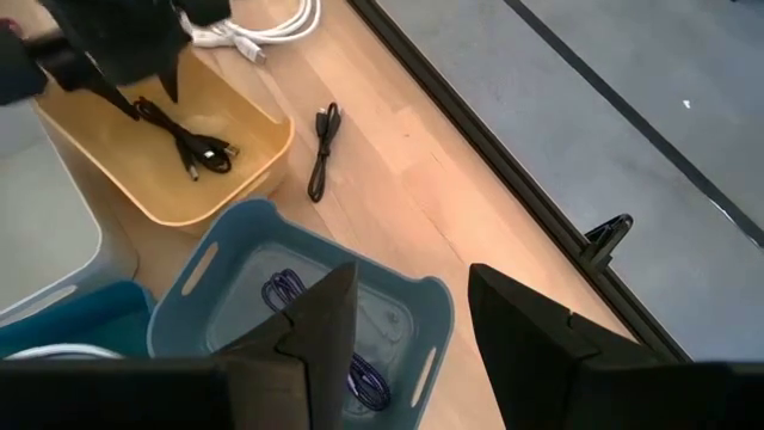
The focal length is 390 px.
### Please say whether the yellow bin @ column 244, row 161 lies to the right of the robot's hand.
No.

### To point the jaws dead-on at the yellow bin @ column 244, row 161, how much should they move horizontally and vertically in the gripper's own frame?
15.5 centimetres to the left, then 3.7 centimetres down.

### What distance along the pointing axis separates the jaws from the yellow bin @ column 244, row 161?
~30.7 centimetres.

